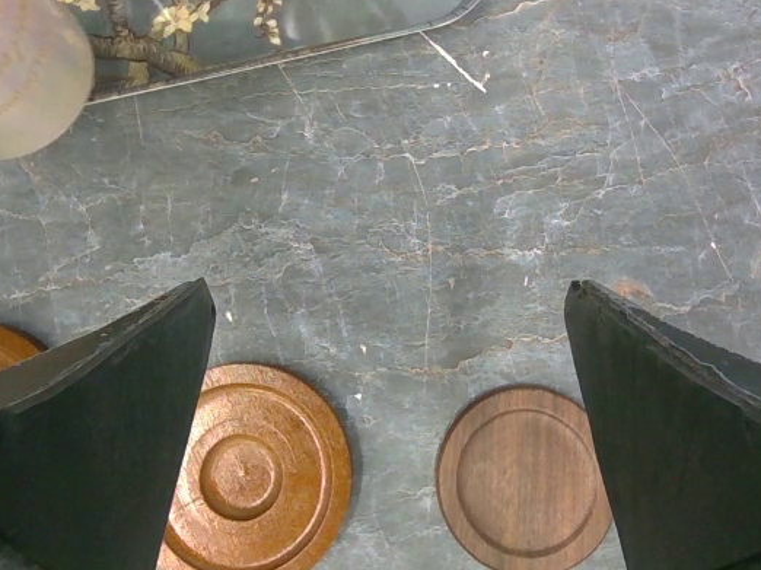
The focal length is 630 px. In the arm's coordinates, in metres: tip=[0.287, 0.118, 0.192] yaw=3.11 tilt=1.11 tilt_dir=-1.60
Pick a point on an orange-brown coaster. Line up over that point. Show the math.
Orange-brown coaster: at (261, 496)
Where the gripper would land: (392, 333)
Offset right in the picture ≈ -0.065 m
Offset up in the picture ≈ -0.080 m
Picture right, in the arm's axes = (cos(yaw), sin(yaw)) = (cos(3.11), sin(3.11)) = (-1.000, 0.032)
Picture up, in the arm's axes = (-sin(yaw), cos(yaw)) = (-0.032, -1.000)
Move = offset right × picture right + offset up × picture up = -0.065 × (-1.000, 0.032) + (-0.080) × (-0.032, -1.000) = (0.068, 0.078) m
Goal = tip + move = (0.287, 0.118) + (0.068, 0.078) = (0.355, 0.196) m
Distance to move = √(0.068² + 0.078²) = 0.103 m
Lined up before the move (within 0.02 m)? 0.103 ≥ 0.02, so no
